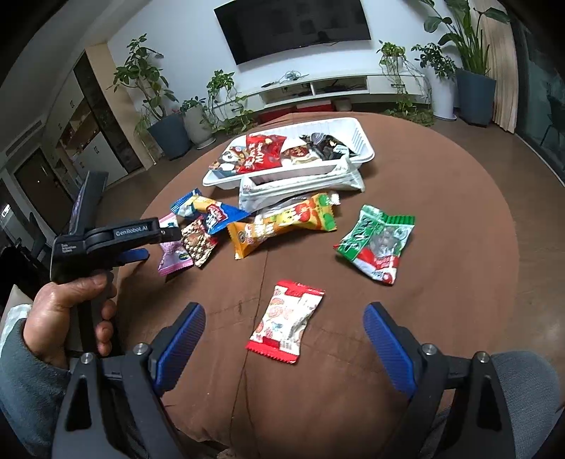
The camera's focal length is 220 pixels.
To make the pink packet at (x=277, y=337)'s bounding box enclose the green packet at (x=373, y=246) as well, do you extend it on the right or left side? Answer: Right.
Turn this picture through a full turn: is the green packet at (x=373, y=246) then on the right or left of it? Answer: Right.
